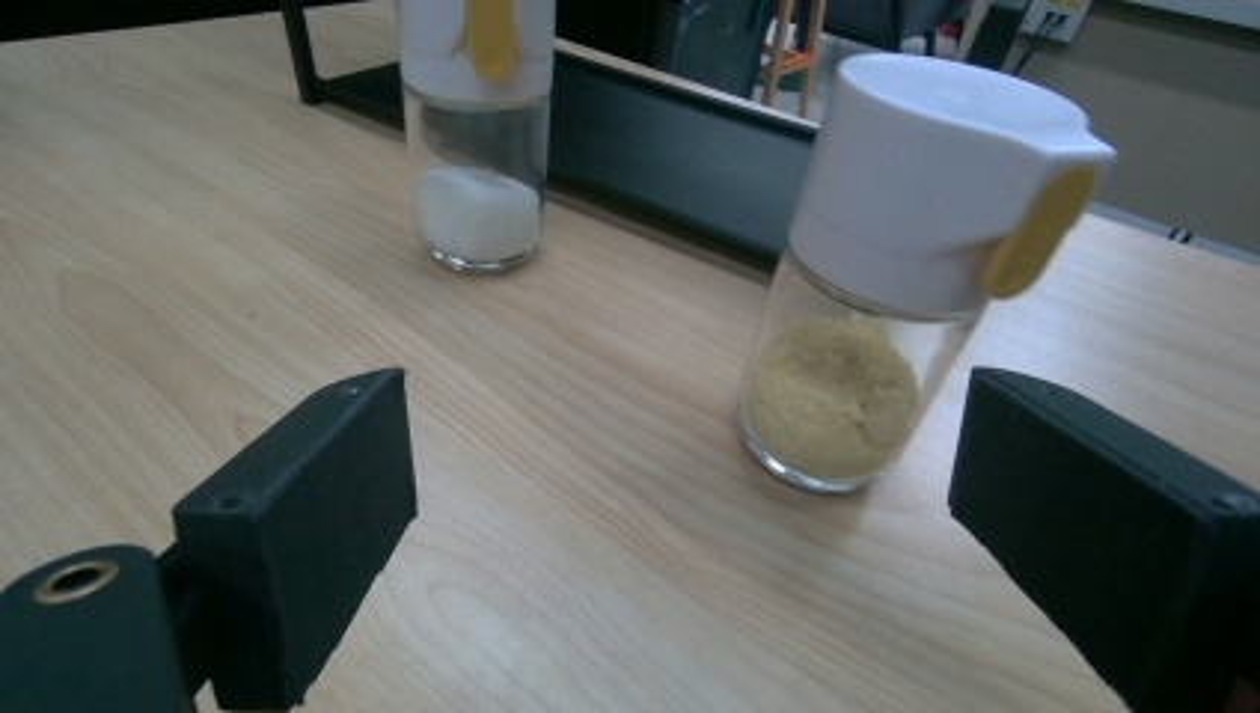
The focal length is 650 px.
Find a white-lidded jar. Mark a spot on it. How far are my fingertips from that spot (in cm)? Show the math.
Where the fingertips would meet: pixel (679, 393), depth ≈ 11.2 cm
White-lidded jar: pixel (479, 43), depth ≈ 22.1 cm
Ahead = object depth − fingertip depth = 22.1 − 11.2 = 10.9 cm
Right of the fingertips ≈ -6.0 cm
Down from the fingertips ≈ -11.4 cm
Distance = √(ahead² + right² + down²) = √(10.9² + (-6.0)² + (-11.4)²) = 16.9 cm
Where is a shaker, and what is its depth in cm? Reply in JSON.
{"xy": [961, 161], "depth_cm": 13.9}
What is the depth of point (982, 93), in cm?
15.5
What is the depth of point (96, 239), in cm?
28.8
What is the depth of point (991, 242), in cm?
14.5
